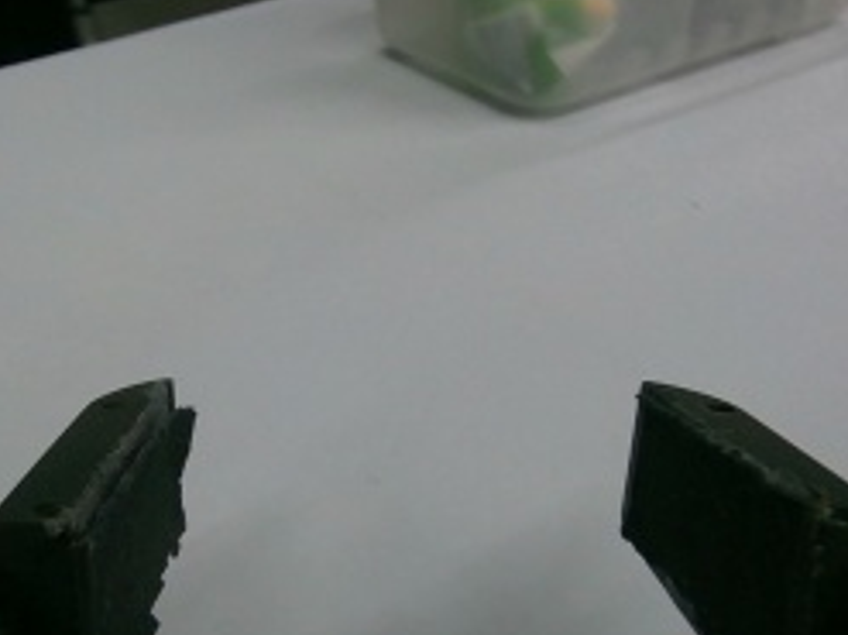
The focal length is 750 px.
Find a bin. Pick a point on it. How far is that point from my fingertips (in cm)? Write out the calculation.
Where the fingertips would meet: pixel (403, 434), depth ≈ 11.4 cm
Bin: pixel (626, 32), depth ≈ 29.7 cm
Ahead = object depth - fingertip depth = 29.7 - 11.4 = 18.3 cm
Right of the fingertips ≈ 10.5 cm
Down from the fingertips ≈ -14.9 cm
Total distance = √(ahead² + right² + down²) = √(18.3² + 10.5² + (-14.9)²) = 25.8 cm
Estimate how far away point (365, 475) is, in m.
0.18
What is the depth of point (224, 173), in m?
0.29
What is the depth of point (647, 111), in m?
0.31
